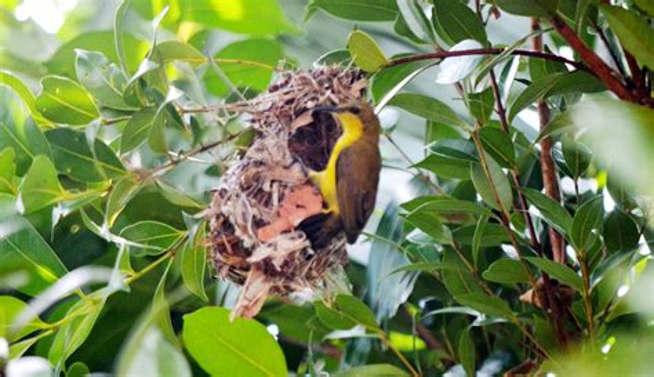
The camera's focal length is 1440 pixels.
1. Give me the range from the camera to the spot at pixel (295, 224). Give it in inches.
The distance from the camera to the spot at pixel (295, 224) is 33in.
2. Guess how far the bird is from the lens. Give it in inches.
From where the picture was taken, the bird is about 33in away.
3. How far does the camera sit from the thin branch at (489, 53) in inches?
The z-distance from the camera to the thin branch at (489, 53) is 31in.
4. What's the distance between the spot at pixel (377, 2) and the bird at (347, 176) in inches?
Between the spot at pixel (377, 2) and the bird at (347, 176), the distance is 4in.
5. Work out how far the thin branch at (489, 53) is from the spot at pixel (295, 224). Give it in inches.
The spot at pixel (295, 224) lies at a distance from the thin branch at (489, 53) of about 6in.
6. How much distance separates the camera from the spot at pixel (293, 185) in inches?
The camera sees the spot at pixel (293, 185) at a depth of 33in.
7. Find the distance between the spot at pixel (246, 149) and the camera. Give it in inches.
The camera's distance to the spot at pixel (246, 149) comes out to 34in.
